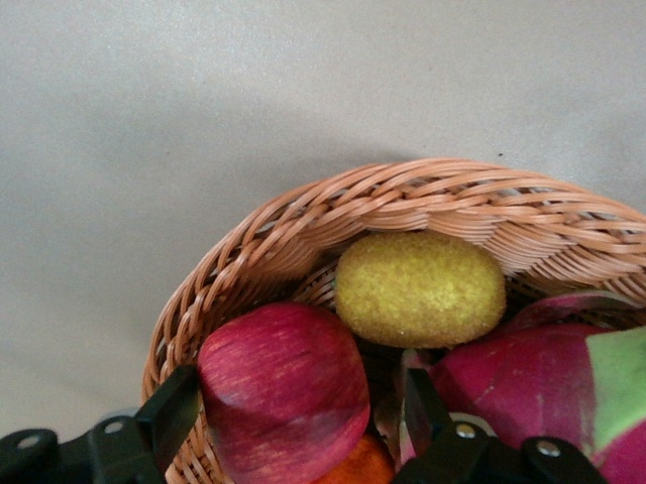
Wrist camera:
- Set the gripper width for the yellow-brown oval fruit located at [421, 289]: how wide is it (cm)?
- roughly 4.4 centimetres
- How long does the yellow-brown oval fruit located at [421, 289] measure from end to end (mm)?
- roughly 63 millimetres
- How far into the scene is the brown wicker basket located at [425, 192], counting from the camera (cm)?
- roughly 13.6 centimetres
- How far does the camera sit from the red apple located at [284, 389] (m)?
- roughly 0.135 metres
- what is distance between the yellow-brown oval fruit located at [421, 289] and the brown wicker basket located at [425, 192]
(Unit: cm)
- roughly 3.4 centimetres
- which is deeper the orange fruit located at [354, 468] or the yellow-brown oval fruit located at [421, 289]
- the orange fruit
